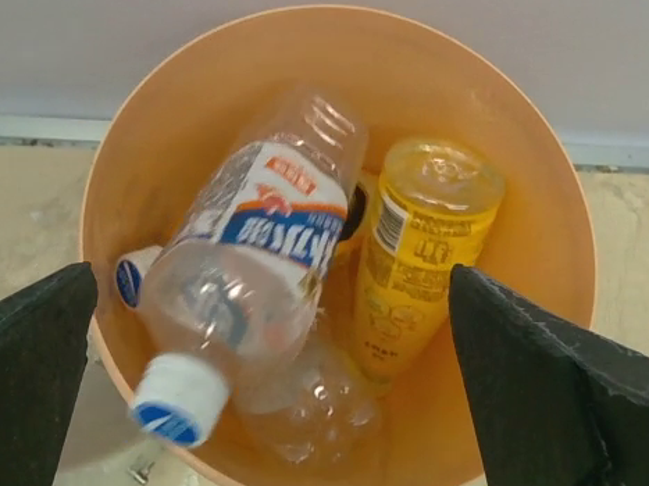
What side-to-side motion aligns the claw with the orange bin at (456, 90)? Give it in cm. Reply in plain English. Looks like 9.2 centimeters to the right.
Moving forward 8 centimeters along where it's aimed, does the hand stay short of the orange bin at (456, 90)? Yep.
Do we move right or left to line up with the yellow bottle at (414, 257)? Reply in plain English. Right!
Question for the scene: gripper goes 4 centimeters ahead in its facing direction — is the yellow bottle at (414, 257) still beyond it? Yep.
